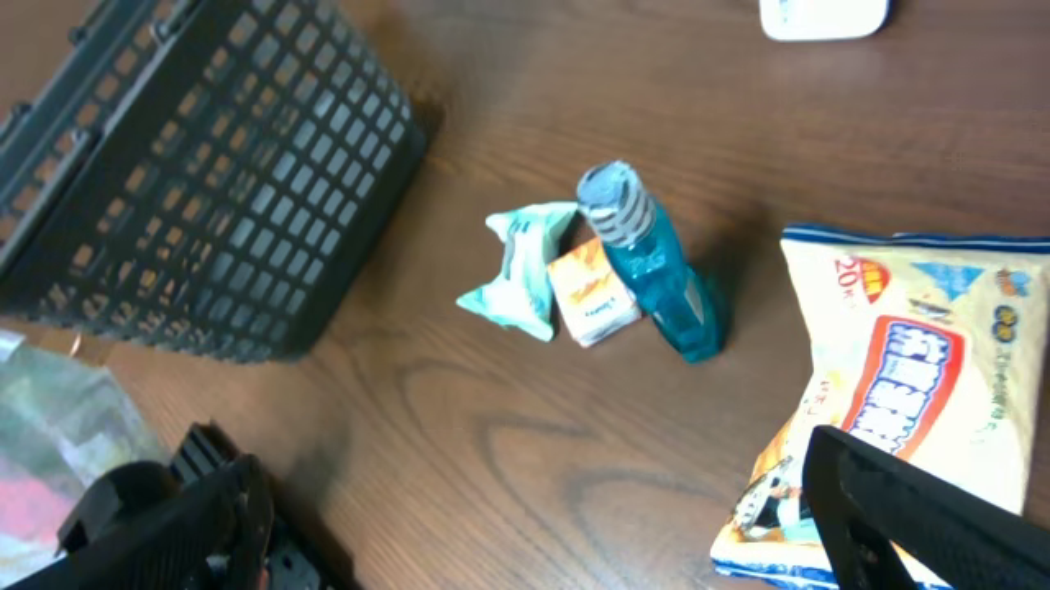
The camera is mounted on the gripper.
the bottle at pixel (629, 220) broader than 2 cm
Yes

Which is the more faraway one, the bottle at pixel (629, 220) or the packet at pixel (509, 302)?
packet

